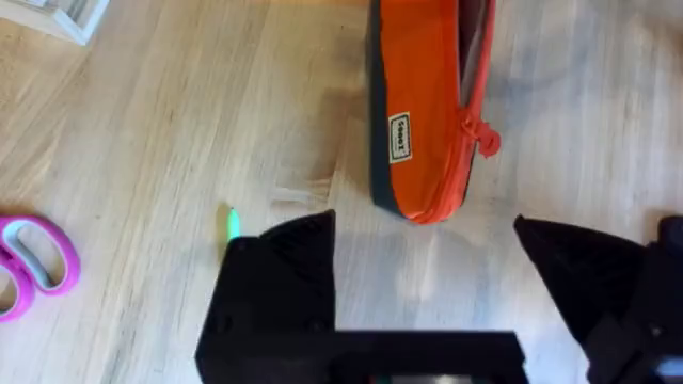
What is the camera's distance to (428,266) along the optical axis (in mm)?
328

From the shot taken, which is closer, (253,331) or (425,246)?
(253,331)

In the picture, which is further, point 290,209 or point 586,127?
point 586,127

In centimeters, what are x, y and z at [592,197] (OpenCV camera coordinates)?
(22.7, 0.2, 34.6)

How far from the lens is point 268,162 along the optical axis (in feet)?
1.102

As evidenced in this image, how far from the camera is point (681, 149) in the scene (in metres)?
0.359

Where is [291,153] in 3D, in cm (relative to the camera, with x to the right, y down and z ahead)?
(-4.1, -3.7, 33.8)

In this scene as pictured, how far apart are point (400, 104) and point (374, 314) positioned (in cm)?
17.0

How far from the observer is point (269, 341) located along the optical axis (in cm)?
9.7

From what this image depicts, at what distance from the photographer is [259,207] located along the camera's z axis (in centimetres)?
32.9

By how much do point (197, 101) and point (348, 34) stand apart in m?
0.150

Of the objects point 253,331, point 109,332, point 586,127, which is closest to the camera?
point 253,331

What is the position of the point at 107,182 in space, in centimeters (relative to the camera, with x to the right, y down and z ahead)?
(-19.4, -1.1, 32.6)

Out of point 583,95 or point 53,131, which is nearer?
point 53,131

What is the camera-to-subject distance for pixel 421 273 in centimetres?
32.6

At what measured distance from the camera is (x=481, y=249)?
333 millimetres

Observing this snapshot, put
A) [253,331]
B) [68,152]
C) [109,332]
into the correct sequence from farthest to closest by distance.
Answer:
[68,152] > [109,332] > [253,331]

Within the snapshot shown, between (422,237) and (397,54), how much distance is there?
0.495 ft

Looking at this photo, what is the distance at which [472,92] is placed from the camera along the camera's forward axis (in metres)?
0.258

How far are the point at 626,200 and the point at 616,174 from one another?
0.080ft

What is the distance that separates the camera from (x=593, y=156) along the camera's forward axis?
35.3 centimetres

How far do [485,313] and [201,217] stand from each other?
25.0 centimetres

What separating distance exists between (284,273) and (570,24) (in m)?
0.397
